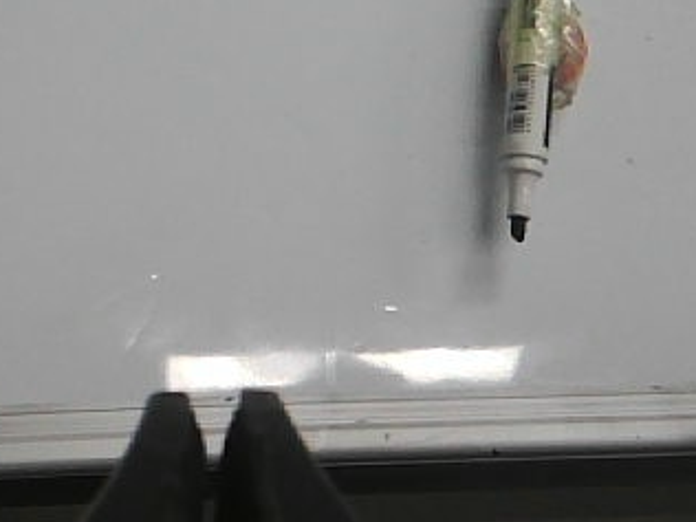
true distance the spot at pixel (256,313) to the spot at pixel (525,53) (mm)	119
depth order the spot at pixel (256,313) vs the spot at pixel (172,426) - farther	spot at pixel (256,313)
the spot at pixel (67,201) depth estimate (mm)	337
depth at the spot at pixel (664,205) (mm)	378
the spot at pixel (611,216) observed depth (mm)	373
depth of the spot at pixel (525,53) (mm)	353
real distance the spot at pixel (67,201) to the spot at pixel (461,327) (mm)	132
